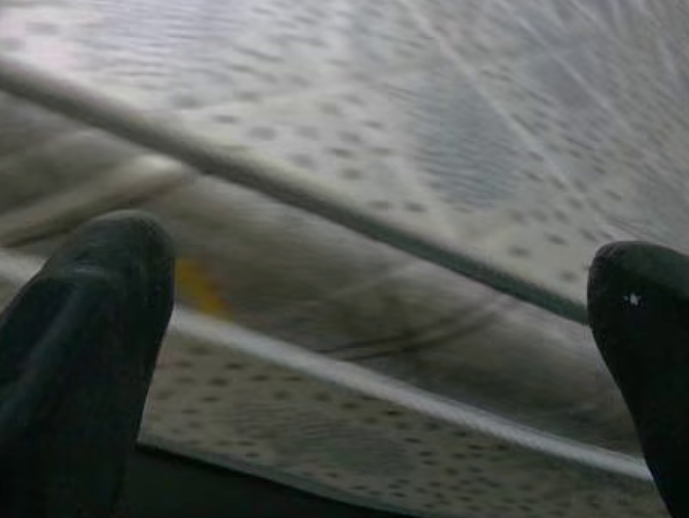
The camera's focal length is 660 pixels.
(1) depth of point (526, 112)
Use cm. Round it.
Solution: 36
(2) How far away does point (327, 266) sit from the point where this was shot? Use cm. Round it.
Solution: 25
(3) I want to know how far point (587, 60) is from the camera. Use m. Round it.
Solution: 0.44
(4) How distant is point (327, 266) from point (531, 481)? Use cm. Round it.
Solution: 16
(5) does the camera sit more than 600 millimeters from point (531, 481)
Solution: no
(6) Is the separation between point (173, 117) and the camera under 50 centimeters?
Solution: yes
